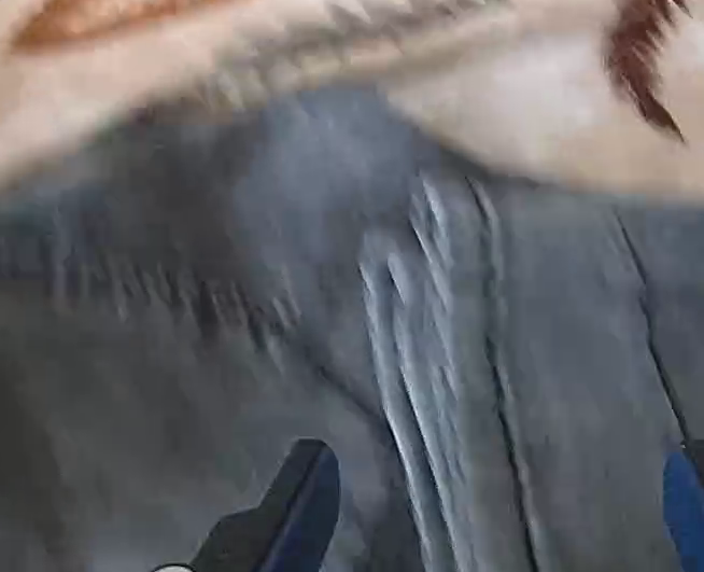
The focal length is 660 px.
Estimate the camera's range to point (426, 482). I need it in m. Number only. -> 0.148
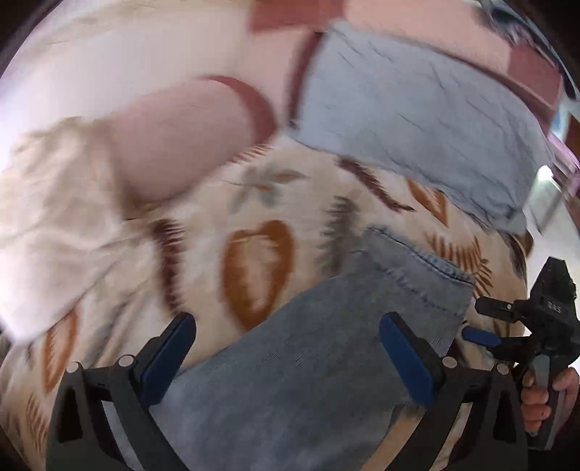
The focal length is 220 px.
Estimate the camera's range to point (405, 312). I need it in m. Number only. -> 0.211
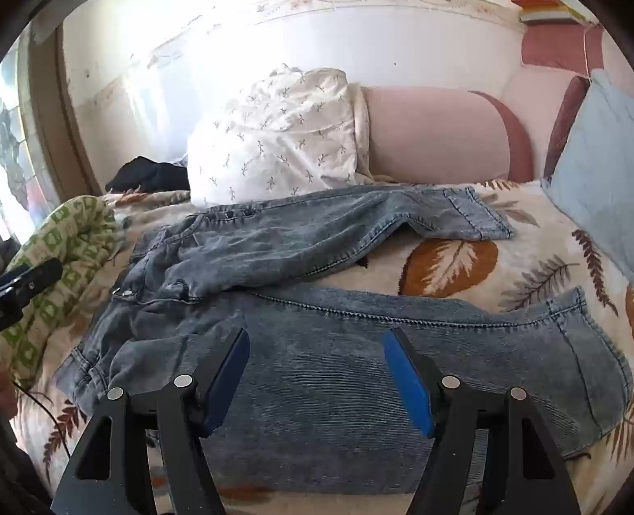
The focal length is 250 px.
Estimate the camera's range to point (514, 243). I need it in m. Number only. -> 0.258
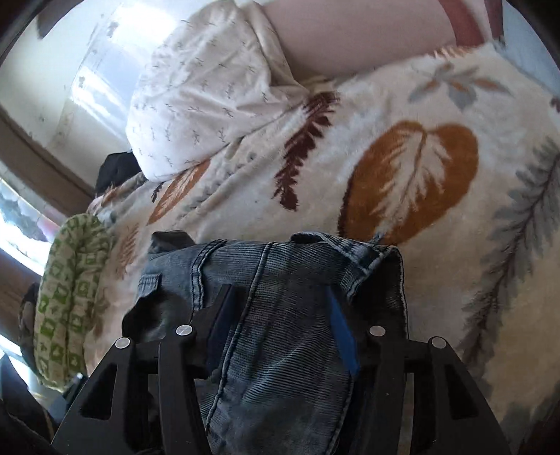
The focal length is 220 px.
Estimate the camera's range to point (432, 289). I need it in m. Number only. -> 0.102
